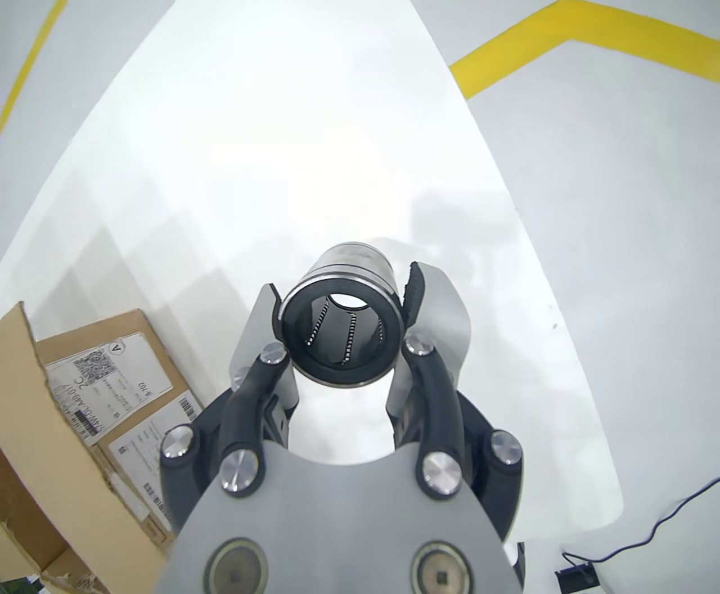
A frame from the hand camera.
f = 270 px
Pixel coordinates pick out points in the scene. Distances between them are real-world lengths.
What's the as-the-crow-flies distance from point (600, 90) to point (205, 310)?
37.4 inches
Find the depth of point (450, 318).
3.7 inches
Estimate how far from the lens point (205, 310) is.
11.0 inches
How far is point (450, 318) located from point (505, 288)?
4.8 inches
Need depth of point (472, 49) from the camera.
25.3 inches
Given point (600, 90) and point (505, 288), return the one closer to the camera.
Point (505, 288)
